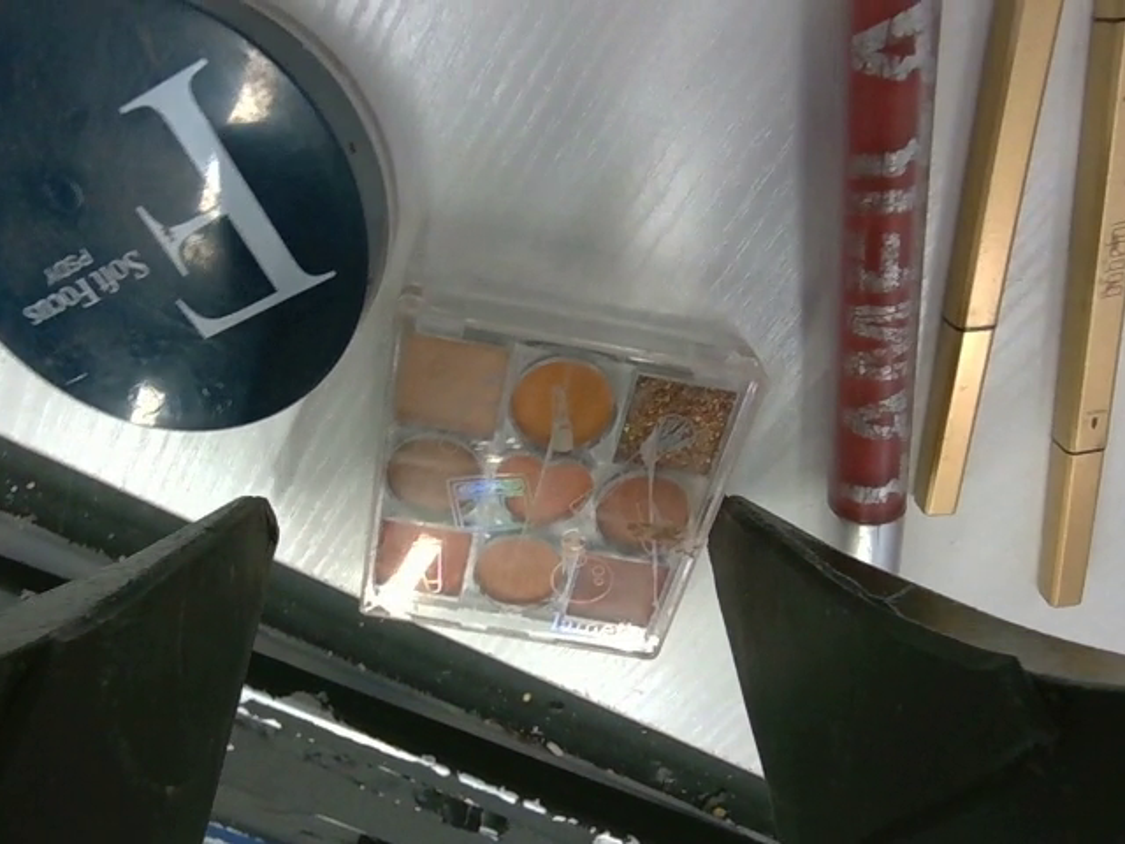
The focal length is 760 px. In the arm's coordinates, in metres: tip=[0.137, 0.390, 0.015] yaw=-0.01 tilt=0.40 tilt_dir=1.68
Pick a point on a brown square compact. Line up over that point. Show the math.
Brown square compact: pixel (568, 417)
Going straight down, the gripper lands at: (488, 500)
Error right in the picture ≈ 0.015 m
Error up in the picture ≈ 0.020 m
Picture right, in the arm's axes = (cos(yaw), sin(yaw)) = (cos(-0.01), sin(-0.01)) = (1.000, -0.010)
Picture up, in the arm's axes = (-sin(yaw), cos(yaw)) = (0.010, 1.000)
Move = error right × picture right + error up × picture up = 0.015 × (1.000, -0.010) + 0.020 × (0.010, 1.000) = (0.015, 0.020) m
Target = tip + move = (0.137, 0.390) + (0.015, 0.020) = (0.152, 0.410) m
Distance to move = √(0.015² + 0.020²) = 0.025 m
Lined up before moving (within 0.02 m)? 0.025 ≥ 0.02, so no
